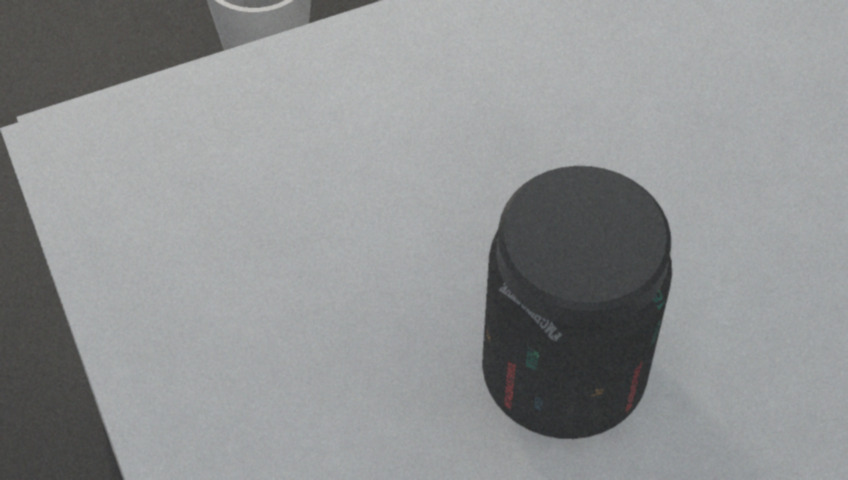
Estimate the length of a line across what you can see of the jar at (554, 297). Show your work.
Physical size ~ 6.2 cm
Edge pixels: (487, 284), (662, 319)
Size in pixels = sqrt((662 - 487)**2 + (319 - 284)**2) = 178 px
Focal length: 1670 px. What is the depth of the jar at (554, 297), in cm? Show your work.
Depth = focal length * physical size / size in pixels = 1670 * 6.2 / 178 = 58.2 cm
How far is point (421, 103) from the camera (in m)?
0.717
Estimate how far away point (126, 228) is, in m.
0.681
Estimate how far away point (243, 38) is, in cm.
100.7
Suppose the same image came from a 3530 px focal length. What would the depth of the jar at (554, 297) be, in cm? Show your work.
Depth = focal length * physical size / size in pixels = 3530 * 6.2 / 178 = 123.0 cm
